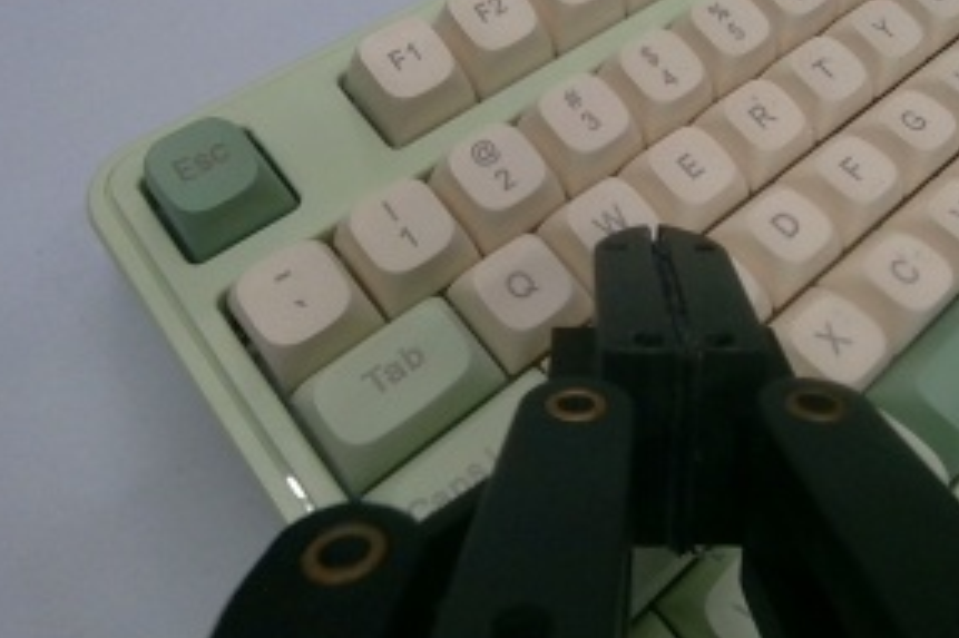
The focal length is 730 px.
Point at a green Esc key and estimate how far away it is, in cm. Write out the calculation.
Position in the image: (215, 188)
Edge pixels: (180, 127), (245, 236)
Span in the image = √((245 - 180)² + (236 - 127)²) = 127 px
True span ≈ 2.0 cm
Depth = focal length · true span / span in the image = 730 · 2.0 / 127 = 11.5 cm
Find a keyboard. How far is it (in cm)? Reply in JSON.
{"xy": [900, 61], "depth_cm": 14.8}
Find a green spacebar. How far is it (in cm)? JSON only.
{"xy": [953, 389], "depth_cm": 11.4}
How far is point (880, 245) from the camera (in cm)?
12.5
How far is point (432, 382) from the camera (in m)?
0.106
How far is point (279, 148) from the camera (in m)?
0.128
